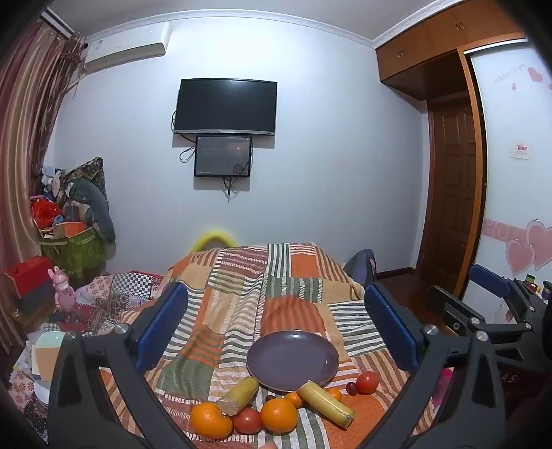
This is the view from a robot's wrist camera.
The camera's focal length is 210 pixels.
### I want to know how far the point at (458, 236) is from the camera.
145 centimeters

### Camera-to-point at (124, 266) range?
140 centimeters

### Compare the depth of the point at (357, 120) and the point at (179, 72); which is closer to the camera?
the point at (179, 72)

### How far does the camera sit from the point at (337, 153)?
162 centimeters

